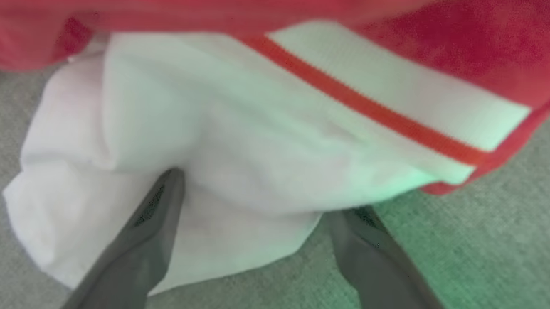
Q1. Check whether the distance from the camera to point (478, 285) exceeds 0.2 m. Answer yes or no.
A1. no

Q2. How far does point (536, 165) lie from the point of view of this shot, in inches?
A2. approx. 3.6 in

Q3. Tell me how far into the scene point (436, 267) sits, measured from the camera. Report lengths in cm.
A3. approx. 9.5 cm

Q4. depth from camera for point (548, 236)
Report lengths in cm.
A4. approx. 9.3 cm

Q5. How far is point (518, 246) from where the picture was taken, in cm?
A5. approx. 9.3 cm

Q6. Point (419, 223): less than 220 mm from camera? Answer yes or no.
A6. yes

